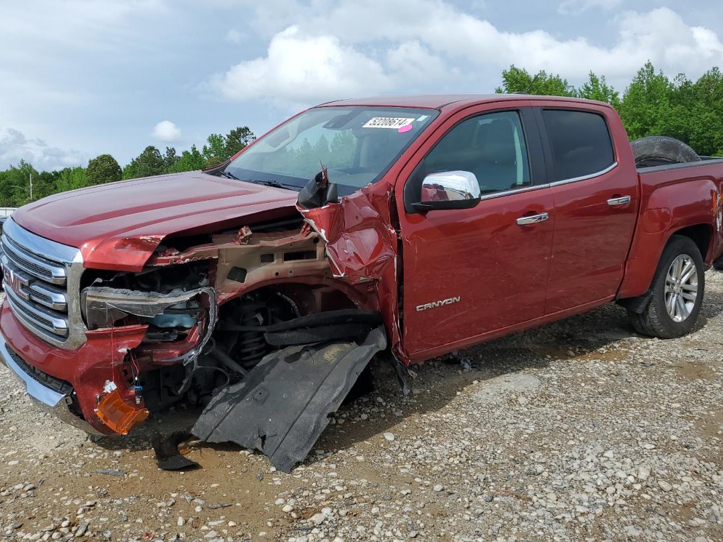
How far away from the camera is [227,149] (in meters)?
62.8

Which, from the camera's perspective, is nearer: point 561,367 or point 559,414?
point 559,414

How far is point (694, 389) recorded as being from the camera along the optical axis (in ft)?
15.6

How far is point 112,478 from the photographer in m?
3.53

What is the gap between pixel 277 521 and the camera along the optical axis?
124 inches

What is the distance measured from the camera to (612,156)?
5145 millimetres

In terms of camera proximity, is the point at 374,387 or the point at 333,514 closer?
the point at 333,514

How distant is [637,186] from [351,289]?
8.73 ft

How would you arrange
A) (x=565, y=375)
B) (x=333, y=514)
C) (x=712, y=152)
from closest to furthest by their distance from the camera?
(x=333, y=514), (x=565, y=375), (x=712, y=152)

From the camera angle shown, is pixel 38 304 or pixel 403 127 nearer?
pixel 38 304

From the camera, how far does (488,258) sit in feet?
13.9

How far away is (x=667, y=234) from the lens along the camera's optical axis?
5469 mm

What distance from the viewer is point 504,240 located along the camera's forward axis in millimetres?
4300

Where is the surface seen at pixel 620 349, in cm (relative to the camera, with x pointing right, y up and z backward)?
(218, -66, -569)

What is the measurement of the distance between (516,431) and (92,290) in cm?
252

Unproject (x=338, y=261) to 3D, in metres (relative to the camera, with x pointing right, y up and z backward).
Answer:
(-0.12, 0.05, -3.53)

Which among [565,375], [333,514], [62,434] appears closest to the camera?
[333,514]

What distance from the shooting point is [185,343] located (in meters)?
3.38

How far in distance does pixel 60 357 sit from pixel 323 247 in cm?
141

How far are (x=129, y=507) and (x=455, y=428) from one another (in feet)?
6.15

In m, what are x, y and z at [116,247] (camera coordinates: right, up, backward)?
(-1.11, 0.11, -3.09)

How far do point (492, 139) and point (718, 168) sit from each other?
279cm

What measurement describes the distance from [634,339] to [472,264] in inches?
101
